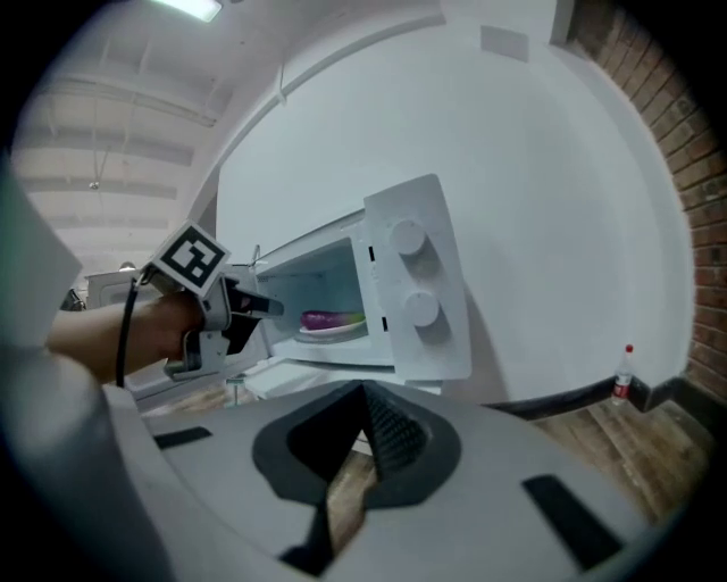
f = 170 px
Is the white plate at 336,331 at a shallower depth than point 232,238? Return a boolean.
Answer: True
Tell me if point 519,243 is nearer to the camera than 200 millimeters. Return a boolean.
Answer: False
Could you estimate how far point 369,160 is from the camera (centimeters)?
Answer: 56.6 centimeters
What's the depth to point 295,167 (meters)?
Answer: 0.737 meters
